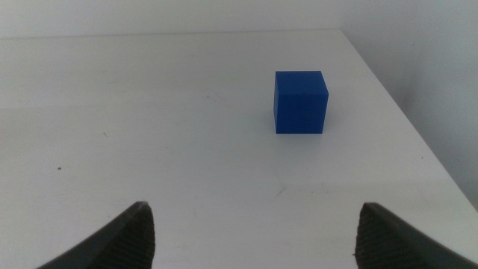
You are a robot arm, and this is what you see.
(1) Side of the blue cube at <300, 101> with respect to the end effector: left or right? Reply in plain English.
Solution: It's right for the blue cube at <300, 101>.
